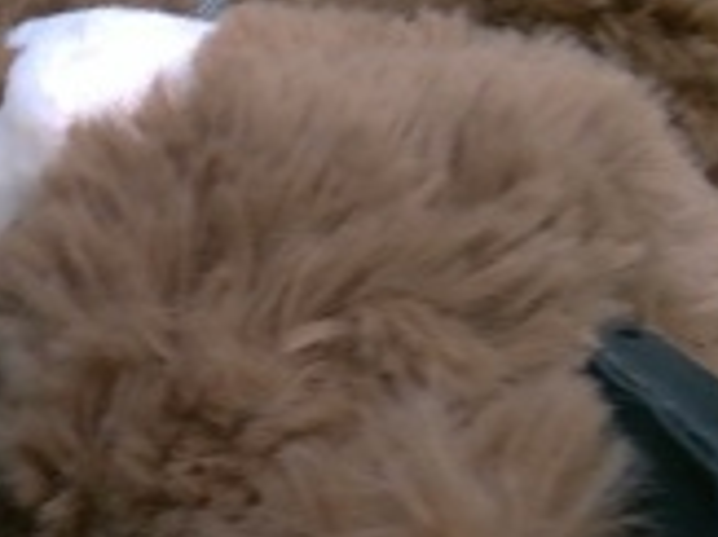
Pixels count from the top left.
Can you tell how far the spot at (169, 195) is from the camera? About 90 millimeters from the camera.
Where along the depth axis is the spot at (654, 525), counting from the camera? Maybe 81 millimeters.
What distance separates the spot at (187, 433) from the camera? The spot at (187, 433) sits about 81 millimeters away.
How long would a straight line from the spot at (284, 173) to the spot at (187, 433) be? Around 27 millimeters.
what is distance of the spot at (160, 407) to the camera Its depth is about 82 millimeters.
